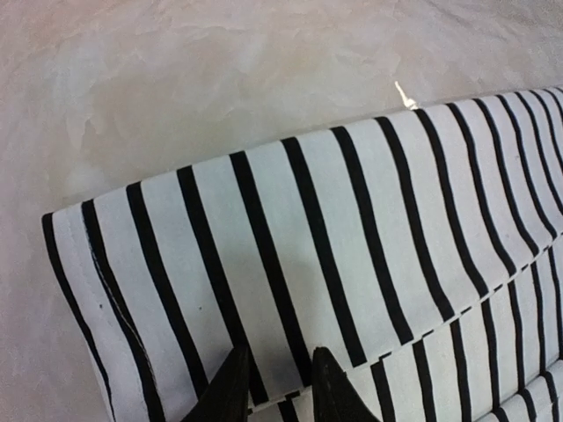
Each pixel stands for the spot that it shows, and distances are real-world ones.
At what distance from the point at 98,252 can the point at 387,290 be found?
0.353ft

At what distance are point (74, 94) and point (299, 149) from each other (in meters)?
0.109

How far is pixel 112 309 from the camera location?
9.5 centimetres

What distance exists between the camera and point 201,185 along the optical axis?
104mm

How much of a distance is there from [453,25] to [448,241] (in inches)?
5.00

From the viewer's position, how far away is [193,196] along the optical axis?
0.103m

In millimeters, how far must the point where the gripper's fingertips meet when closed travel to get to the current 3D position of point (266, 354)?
6

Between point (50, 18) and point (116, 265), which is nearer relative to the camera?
point (116, 265)

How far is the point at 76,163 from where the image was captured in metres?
0.106

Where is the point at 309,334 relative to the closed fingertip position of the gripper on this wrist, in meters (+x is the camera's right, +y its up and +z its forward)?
(0.010, 0.008, 0.004)

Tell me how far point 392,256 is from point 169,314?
0.271 ft

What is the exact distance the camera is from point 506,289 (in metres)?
0.104

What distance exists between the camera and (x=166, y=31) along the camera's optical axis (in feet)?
0.393

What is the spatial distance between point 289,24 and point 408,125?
0.236ft

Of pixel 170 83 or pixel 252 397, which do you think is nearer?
pixel 252 397

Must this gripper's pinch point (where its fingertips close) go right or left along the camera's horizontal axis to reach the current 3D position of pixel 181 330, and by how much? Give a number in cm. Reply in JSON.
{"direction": "left", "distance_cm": 3.4}

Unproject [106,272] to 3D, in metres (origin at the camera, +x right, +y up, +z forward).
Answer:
(-0.064, -0.024, 0.097)

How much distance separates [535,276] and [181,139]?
0.565 feet

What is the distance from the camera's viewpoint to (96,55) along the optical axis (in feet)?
0.380

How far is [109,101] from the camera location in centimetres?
11.2

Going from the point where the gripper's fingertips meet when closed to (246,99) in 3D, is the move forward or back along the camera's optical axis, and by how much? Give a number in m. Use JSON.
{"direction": "forward", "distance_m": 0.022}

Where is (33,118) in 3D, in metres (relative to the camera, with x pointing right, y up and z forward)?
(-0.121, 0.043, 0.109)

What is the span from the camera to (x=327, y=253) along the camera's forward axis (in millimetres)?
102

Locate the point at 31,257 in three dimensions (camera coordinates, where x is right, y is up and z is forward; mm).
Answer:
(-108, -22, 98)

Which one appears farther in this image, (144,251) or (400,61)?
(400,61)
